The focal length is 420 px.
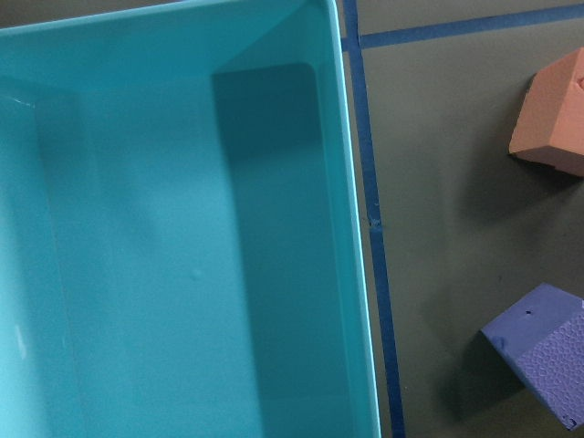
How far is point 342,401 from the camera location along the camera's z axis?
33.6cm

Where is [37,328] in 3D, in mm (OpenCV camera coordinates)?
(-190, 80, 317)

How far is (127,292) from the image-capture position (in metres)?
0.34

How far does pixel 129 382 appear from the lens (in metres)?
0.34

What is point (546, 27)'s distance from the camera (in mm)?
304

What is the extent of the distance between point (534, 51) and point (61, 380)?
17.18 inches

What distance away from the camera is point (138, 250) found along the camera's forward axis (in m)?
0.33

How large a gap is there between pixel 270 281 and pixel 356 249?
12.5 cm

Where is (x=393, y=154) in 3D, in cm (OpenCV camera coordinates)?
(7.6, -5.0, 31.8)

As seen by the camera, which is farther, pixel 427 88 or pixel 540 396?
pixel 427 88

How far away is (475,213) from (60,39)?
0.30 meters

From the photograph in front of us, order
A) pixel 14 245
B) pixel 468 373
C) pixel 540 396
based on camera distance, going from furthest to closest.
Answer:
pixel 468 373
pixel 14 245
pixel 540 396

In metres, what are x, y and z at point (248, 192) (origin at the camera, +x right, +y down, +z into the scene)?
(-0.034, -0.022, 0.325)

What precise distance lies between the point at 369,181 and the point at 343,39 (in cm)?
10.6

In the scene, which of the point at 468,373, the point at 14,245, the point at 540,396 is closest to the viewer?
the point at 540,396

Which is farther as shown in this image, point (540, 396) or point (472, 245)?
point (472, 245)

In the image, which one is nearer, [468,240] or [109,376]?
[468,240]

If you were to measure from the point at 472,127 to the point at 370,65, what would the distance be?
8.8cm

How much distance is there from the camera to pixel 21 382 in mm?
298

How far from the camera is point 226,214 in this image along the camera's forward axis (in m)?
0.33

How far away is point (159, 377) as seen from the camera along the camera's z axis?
0.34 m

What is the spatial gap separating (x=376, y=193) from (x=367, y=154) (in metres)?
0.03

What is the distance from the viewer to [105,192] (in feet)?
1.09
